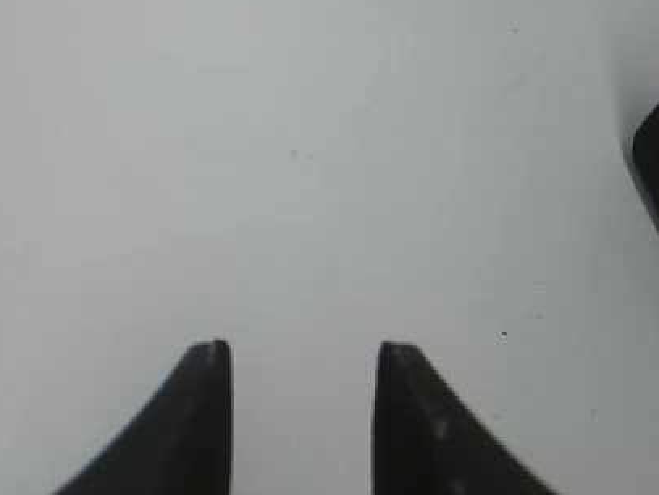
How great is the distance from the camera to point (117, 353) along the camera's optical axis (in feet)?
1.18

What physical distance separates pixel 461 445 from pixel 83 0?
1.628 ft

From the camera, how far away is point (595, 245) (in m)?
0.44

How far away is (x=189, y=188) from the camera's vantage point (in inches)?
16.77

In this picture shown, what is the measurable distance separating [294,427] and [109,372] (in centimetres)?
8.6

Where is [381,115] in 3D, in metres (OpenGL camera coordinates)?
(0.032, 0.080, -0.481)

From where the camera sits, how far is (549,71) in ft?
1.73

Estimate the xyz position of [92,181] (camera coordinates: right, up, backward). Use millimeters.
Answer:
(-127, 35, -418)

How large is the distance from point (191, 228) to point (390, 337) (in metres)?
0.12

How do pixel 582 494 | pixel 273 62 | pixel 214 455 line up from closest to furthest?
1. pixel 214 455
2. pixel 582 494
3. pixel 273 62

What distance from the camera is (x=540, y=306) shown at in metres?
0.41

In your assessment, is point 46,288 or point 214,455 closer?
point 214,455

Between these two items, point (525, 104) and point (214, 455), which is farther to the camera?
point (525, 104)

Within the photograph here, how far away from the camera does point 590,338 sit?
1.312 feet

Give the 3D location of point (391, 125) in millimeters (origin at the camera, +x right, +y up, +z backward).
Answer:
(38, 74, -477)

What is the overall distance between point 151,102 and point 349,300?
0.17m

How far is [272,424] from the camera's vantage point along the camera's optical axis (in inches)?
13.75

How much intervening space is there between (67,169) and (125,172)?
0.101ft

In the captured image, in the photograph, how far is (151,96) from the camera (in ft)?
1.53

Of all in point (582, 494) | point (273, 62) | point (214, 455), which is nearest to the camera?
point (214, 455)

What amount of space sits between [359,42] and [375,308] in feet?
0.69

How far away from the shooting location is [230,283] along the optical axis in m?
0.39

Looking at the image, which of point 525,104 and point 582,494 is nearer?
point 582,494
